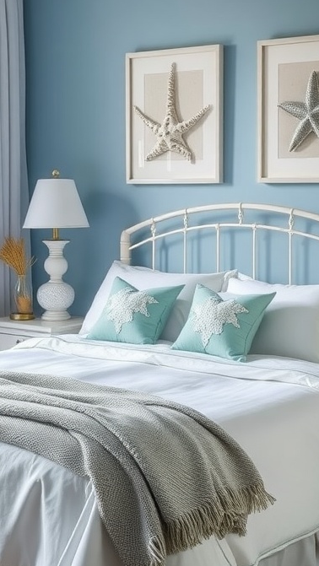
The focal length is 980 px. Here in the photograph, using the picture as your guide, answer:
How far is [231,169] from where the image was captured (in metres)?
4.66

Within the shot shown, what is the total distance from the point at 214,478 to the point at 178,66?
2.54 meters

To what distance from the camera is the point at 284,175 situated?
4457 mm

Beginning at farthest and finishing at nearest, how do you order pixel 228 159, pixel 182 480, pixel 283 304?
pixel 228 159, pixel 283 304, pixel 182 480

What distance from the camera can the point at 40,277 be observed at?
17.9 ft

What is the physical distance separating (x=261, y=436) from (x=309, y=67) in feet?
6.42

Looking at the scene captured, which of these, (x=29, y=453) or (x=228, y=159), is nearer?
(x=29, y=453)

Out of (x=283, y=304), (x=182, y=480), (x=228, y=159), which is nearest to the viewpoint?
(x=182, y=480)

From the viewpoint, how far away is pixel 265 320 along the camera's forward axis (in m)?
3.96

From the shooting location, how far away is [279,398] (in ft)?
10.8

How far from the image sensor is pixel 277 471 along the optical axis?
3068 millimetres

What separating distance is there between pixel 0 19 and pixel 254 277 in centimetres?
199

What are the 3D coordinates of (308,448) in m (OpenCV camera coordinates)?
(0.48, 0.53, 3.23)

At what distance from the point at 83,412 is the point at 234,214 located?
198 centimetres

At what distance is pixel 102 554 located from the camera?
260 cm

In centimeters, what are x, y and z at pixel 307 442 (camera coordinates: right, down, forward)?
(48, 52, 323)

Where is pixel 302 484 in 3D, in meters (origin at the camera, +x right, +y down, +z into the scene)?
(0.45, 0.64, 3.17)

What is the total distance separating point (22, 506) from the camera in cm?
277

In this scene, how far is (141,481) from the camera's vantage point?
8.67 ft

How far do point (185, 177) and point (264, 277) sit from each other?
648mm

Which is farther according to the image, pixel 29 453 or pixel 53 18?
pixel 53 18

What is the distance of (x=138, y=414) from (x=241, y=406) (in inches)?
16.7

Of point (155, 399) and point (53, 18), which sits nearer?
point (155, 399)
